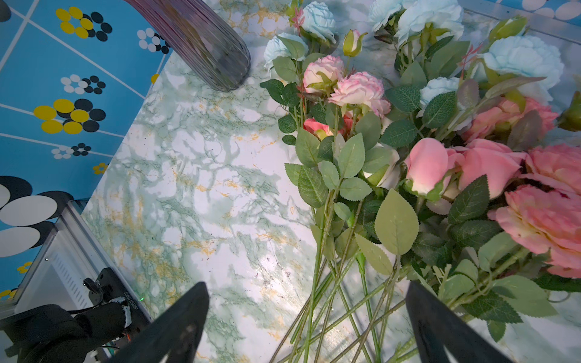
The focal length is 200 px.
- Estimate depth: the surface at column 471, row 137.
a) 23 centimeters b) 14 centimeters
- a
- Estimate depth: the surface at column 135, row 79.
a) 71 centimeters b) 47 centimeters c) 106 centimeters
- b
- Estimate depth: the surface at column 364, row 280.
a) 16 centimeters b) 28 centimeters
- b
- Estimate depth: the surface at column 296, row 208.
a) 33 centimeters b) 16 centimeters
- a
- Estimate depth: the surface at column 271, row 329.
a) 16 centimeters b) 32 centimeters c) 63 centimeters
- b
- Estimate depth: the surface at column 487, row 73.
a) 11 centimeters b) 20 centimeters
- b
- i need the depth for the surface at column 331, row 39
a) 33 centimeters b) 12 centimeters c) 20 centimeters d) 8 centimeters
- a
